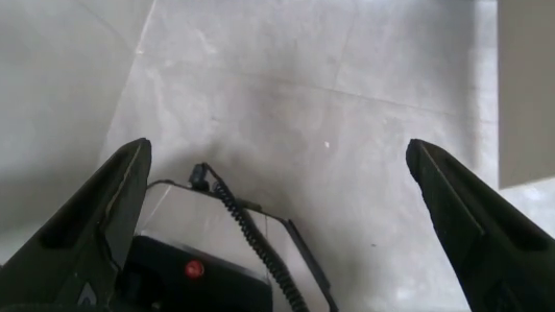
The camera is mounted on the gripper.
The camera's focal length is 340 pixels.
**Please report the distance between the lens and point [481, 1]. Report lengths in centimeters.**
79.0 centimeters

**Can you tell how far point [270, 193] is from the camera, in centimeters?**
80.3 centimeters

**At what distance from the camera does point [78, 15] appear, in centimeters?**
75.9 centimeters

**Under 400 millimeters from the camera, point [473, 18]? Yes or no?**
no

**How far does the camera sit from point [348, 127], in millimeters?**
793 millimeters

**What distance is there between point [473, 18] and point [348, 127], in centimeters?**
36.4 centimeters

